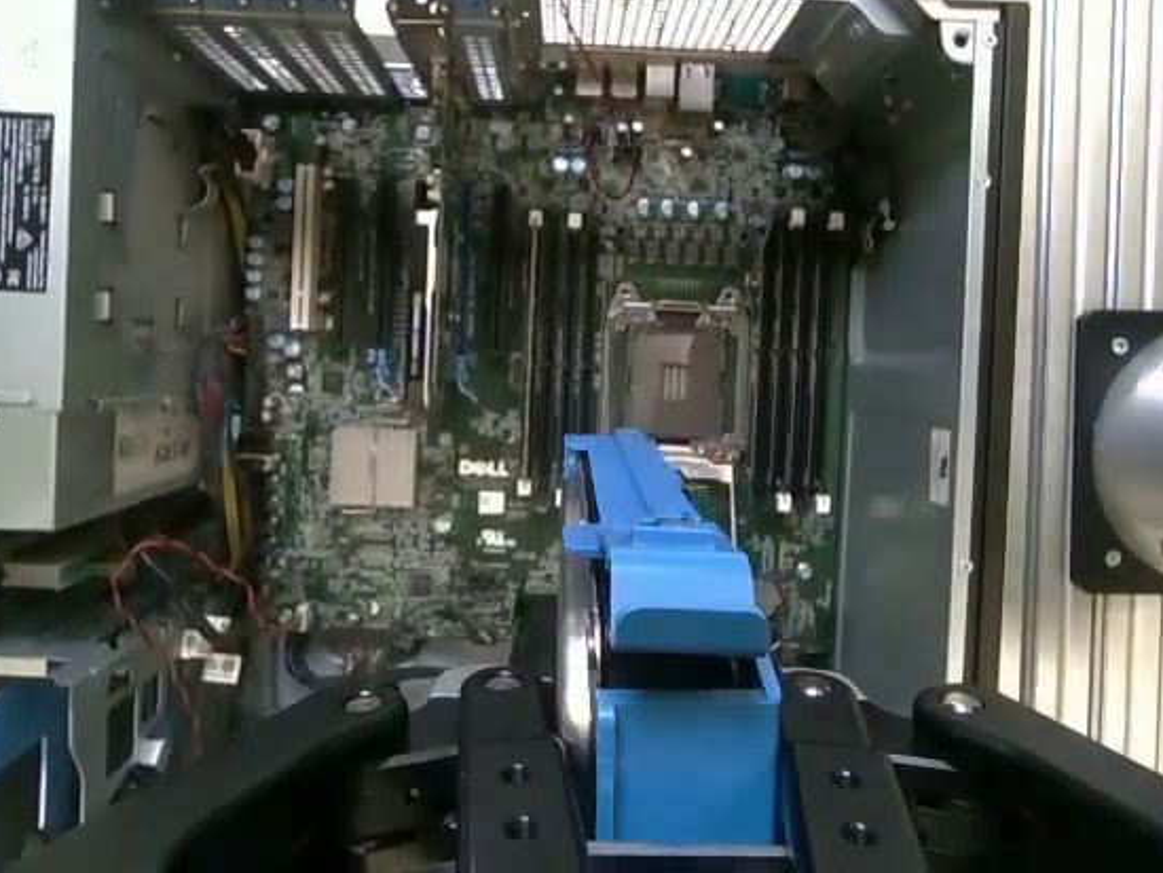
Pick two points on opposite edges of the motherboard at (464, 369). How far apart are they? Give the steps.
Actual span ≈ 31.1 cm
Endpoints: (259, 369), (842, 369)
Apparent span = 842 − 259 = 583 px
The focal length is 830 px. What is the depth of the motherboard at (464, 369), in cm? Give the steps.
Depth = focal length × actual span ÷ apparent span = 830 × 31.1 ÷ 583 = 44.3 cm
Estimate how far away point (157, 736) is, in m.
0.371
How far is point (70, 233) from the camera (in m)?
0.298
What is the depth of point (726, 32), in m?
0.373
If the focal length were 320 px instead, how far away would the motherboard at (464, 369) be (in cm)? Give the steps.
Depth = focal length × actual span ÷ apparent span = 320 × 31.1 ÷ 583 = 17.1 cm
